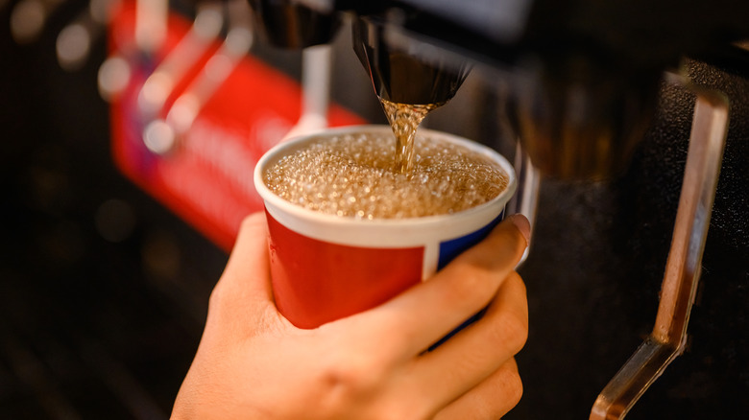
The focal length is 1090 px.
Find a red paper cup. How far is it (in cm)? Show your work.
Pixel: (362, 246)
Edges: (272, 268), (512, 195)
Span in the image = sqrt((512 - 272)^2 + (268 - 195)^2) = 251 px
True span ≈ 8.5 cm
Distance from the camera = focal length * true span / span in the image = 1090 * 8.5 / 251 = 36.9 cm
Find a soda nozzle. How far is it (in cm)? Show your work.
Pixel: (404, 67)
Edges: (353, 39), (454, 95)
Span in the image = sqrt((454 - 353)^2 + (95 - 39)^2) = 115 px
True span ≈ 3.9 cm
Distance from the camera = focal length * true span / span in the image = 1090 * 3.9 / 115 = 37.0 cm
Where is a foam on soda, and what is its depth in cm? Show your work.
Pixel: (379, 178)
Edges: (264, 175), (506, 180)
Span in the image = sqrt((506 - 264)^2 + (180 - 175)^2) = 242 px
True span ≈ 8.8 cm
Distance from the camera = focal length * true span / span in the image = 1090 * 8.8 / 242 = 39.6 cm
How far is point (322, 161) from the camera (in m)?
0.409
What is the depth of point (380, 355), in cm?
35.4
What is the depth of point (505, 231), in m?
0.378
